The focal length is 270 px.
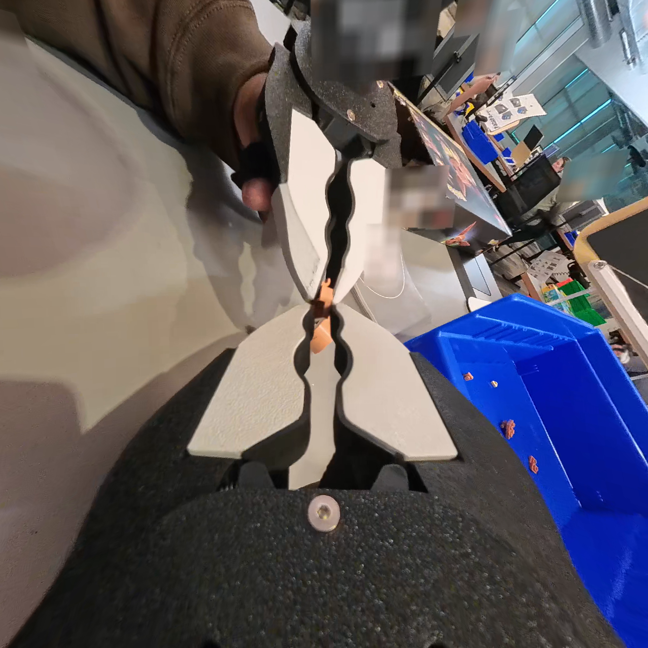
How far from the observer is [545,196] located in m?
2.982

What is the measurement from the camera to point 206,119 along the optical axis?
0.665 feet

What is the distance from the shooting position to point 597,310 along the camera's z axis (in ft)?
5.825

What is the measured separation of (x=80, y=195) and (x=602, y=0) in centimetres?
750.8

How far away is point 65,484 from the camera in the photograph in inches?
4.54

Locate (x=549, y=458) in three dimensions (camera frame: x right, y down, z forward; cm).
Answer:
(27.9, 16.6, 33.6)

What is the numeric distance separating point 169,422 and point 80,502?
9.4 cm

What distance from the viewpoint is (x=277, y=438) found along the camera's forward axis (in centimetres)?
6.7

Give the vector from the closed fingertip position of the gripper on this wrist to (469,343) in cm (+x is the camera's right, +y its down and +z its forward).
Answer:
(13.0, 2.6, 9.7)

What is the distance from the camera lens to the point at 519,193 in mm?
3167

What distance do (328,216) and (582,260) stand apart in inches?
20.46

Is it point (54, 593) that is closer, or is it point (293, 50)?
point (54, 593)

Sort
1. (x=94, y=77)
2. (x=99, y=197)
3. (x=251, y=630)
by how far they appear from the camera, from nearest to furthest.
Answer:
(x=251, y=630) < (x=99, y=197) < (x=94, y=77)

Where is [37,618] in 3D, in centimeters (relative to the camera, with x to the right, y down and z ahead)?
(-4.2, 4.4, 4.0)

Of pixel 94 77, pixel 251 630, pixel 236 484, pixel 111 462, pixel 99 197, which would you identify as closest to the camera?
pixel 251 630

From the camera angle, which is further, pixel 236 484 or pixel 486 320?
pixel 486 320

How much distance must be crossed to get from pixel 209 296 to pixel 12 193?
111mm

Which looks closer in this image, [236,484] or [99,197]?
[236,484]

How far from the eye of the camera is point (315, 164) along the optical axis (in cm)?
13.6

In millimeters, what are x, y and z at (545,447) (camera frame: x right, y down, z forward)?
(280, 155, 343)

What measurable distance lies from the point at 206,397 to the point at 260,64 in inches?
8.43

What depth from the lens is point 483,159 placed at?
2140mm

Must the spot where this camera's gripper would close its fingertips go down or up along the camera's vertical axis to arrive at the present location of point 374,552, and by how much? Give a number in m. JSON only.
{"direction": "down", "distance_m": 0.047}

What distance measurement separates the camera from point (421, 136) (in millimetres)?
431

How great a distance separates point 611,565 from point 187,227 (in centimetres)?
43.6

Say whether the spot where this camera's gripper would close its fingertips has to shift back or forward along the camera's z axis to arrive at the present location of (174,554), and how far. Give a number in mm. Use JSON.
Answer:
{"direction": "back", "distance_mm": 100}

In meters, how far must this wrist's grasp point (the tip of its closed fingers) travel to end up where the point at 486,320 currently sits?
0.130
